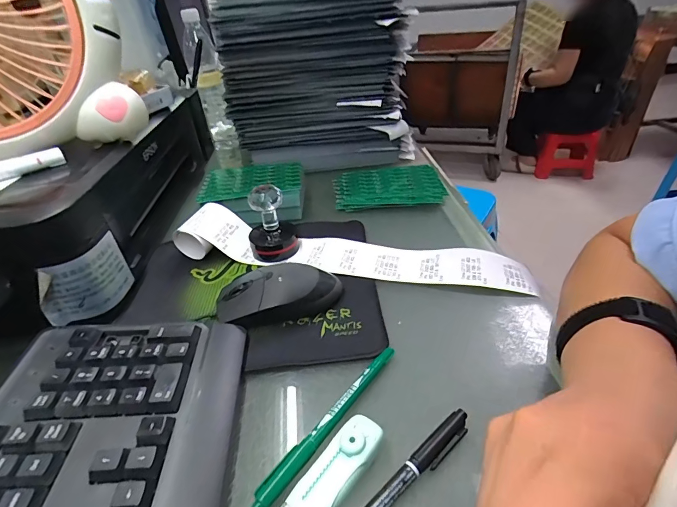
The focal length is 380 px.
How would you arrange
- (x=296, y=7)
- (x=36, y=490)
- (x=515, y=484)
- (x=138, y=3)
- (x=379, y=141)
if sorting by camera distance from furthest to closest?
(x=138, y=3)
(x=379, y=141)
(x=296, y=7)
(x=36, y=490)
(x=515, y=484)

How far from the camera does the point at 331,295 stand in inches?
13.80

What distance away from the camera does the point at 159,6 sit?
91.0 cm

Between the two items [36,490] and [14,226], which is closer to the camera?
[36,490]

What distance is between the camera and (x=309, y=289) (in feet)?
1.105

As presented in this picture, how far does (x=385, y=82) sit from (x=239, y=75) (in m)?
0.208

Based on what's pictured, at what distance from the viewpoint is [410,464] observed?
0.736ft

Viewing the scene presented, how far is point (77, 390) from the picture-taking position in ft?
0.833

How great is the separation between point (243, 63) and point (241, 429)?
46.9cm

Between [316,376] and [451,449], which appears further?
[316,376]

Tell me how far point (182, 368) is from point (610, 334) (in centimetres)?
28.0

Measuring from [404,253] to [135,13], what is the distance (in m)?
2.002

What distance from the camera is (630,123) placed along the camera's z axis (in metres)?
1.956

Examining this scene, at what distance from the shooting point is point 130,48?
1860 millimetres

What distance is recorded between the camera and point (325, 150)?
1.960 ft

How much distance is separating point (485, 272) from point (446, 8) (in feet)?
6.670

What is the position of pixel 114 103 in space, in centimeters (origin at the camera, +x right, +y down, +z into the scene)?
(-22.6, -15.2, 38.0)

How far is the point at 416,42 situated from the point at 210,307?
2.628 meters

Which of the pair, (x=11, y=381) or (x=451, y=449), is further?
(x=11, y=381)

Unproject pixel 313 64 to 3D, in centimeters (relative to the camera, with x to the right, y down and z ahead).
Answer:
(-3.4, -26.3, 52.4)

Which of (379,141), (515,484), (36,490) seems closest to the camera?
(515,484)

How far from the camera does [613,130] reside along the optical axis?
2.037m

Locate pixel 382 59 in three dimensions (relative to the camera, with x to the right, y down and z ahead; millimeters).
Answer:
(60, -267, 517)
